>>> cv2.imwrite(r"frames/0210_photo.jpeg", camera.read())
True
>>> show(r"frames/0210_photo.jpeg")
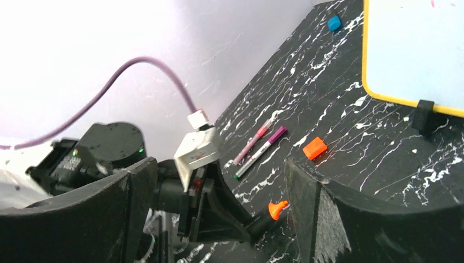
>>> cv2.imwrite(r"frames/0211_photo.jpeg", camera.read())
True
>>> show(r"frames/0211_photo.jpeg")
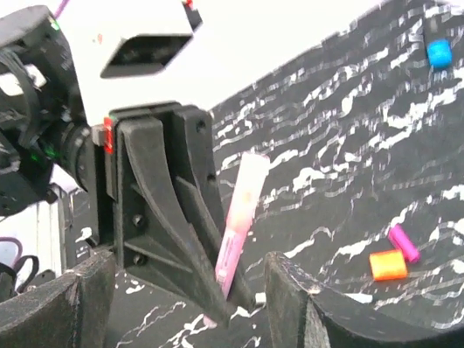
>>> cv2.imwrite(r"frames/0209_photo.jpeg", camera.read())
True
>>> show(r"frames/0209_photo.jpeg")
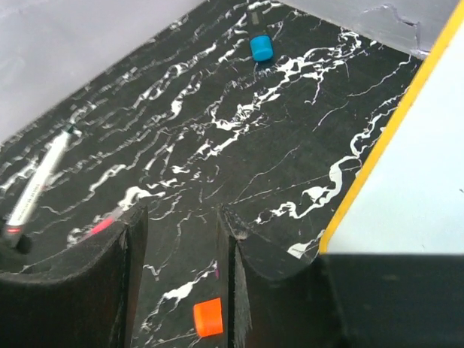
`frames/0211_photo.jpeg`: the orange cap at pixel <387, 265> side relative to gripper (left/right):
right
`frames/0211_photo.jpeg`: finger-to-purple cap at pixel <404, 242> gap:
31.5cm
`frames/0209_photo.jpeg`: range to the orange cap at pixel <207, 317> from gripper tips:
15.4cm
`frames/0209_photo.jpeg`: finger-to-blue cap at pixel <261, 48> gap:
33.8cm
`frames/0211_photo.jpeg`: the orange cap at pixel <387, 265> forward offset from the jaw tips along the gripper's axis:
11.7cm
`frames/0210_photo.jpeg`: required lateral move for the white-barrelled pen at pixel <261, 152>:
right
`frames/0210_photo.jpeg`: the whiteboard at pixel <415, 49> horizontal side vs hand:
right
